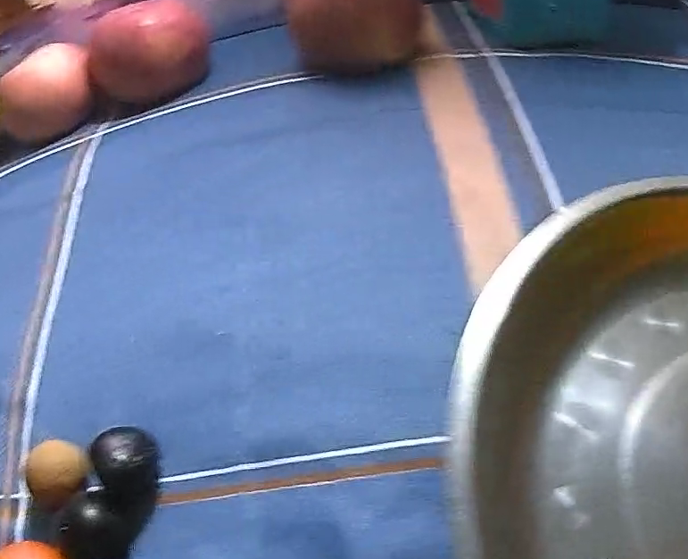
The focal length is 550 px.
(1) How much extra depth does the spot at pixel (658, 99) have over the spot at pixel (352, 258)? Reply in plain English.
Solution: by 4 centimetres
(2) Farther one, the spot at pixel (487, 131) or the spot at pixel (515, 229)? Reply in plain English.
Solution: The spot at pixel (487, 131) is farther.
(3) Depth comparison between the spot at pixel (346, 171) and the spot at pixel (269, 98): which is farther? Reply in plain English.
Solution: The spot at pixel (269, 98) is deeper.
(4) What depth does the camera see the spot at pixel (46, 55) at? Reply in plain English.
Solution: About 30 centimetres from the camera.
